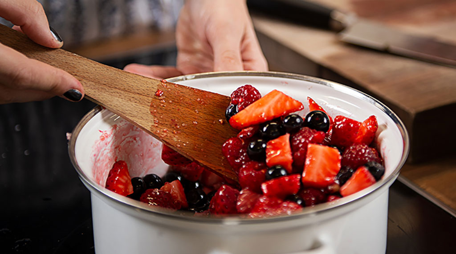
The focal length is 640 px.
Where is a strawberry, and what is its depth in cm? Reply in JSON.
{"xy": [266, 110], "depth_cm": 36.8}
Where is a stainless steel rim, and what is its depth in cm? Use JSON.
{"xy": [237, 219], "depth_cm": 27.7}
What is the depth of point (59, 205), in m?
0.41
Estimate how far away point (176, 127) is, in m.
0.38
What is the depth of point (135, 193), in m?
0.38
